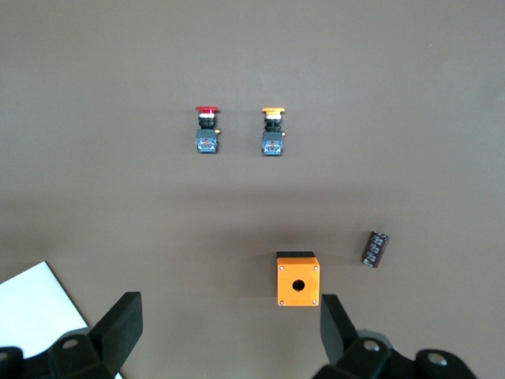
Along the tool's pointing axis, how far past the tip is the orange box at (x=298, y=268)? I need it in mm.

The orange box at (x=298, y=268): 351 mm.

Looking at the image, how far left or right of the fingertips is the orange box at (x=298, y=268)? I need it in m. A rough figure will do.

Probably 0.09 m to the right.

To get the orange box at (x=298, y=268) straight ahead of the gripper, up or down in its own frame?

Move down.

